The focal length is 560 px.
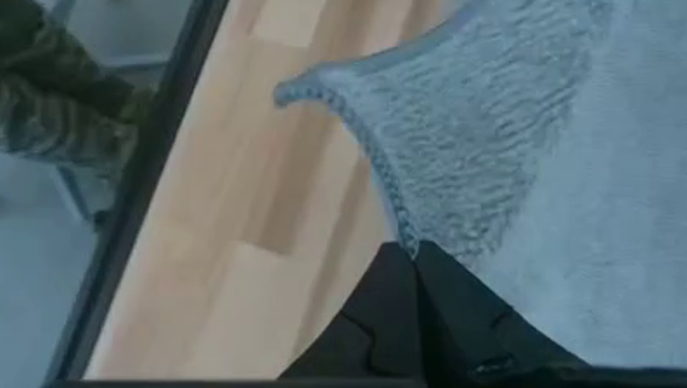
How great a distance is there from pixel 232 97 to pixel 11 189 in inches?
49.08

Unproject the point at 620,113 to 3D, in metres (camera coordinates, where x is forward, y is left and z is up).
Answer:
(0.225, -0.112, 0.033)

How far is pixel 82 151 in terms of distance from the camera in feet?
3.151

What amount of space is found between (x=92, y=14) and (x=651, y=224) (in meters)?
1.407

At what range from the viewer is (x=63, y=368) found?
11.04 inches

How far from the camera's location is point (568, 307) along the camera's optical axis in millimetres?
212

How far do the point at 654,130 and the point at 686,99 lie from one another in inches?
0.72

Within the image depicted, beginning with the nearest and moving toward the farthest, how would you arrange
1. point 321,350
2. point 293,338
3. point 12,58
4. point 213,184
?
point 321,350 < point 293,338 < point 213,184 < point 12,58

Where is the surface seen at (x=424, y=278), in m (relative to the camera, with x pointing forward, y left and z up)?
(0.089, -0.013, -0.013)

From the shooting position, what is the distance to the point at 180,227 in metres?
0.278

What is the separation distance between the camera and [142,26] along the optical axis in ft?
4.233

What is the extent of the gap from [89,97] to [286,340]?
85.6 cm

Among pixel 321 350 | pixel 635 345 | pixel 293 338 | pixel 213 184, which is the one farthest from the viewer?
pixel 213 184

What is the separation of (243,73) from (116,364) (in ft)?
0.510

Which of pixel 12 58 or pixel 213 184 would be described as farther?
pixel 12 58

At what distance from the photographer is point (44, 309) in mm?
1231

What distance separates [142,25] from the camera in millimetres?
1290

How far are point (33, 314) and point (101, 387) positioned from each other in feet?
4.567

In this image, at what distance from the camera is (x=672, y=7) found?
229 millimetres

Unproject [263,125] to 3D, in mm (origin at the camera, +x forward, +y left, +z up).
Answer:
(277, 39, 34)

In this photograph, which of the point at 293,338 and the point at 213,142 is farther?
the point at 213,142

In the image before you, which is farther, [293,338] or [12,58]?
[12,58]

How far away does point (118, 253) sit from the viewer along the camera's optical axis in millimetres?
285
